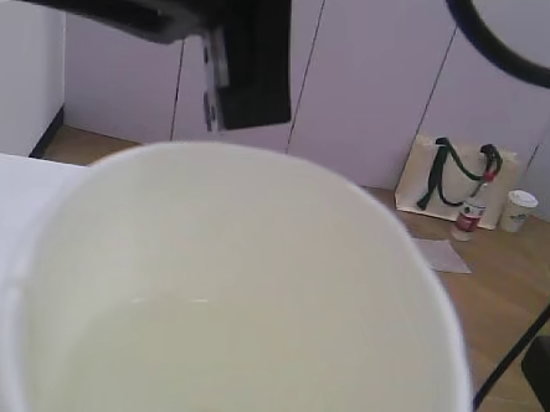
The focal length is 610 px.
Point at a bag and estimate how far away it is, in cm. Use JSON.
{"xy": [442, 175], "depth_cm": 201.7}
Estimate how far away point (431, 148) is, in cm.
199.1
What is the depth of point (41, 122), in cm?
182.7
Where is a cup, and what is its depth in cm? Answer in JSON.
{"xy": [519, 204], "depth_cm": 199.0}
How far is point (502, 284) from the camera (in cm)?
178.3
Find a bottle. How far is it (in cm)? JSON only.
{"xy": [473, 207], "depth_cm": 199.3}
